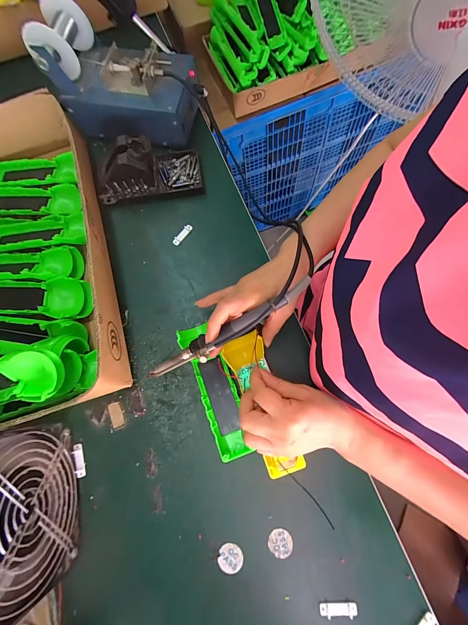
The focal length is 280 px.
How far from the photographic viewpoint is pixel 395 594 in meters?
0.29

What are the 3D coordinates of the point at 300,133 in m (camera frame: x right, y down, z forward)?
(0.191, -0.513, 0.772)

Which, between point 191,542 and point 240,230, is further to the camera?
point 240,230

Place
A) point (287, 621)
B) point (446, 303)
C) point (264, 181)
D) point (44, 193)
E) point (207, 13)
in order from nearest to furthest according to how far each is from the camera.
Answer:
point (446, 303) → point (287, 621) → point (44, 193) → point (207, 13) → point (264, 181)

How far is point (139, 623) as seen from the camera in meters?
0.30

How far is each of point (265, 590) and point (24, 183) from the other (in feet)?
2.00

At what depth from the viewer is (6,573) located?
0.23 m

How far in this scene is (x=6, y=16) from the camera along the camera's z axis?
45.6cm

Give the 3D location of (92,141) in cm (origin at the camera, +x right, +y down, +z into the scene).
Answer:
(-23.7, -28.8, 46.1)

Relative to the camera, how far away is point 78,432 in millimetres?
353

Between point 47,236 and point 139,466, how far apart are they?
337 mm

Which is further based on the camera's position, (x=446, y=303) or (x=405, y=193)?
(x=405, y=193)

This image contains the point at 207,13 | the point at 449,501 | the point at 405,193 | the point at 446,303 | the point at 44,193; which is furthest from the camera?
the point at 207,13

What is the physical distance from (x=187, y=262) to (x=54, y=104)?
0.29m

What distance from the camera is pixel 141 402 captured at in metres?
0.35

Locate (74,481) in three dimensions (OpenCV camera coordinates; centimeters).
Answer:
(-18.5, 19.5, 32.9)

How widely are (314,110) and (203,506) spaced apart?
0.89m

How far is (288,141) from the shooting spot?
2.575 ft

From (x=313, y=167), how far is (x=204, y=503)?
98.9cm

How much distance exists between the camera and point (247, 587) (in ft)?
0.99

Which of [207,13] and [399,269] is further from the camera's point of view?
[207,13]

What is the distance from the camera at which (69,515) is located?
308 millimetres

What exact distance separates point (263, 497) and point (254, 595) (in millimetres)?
92
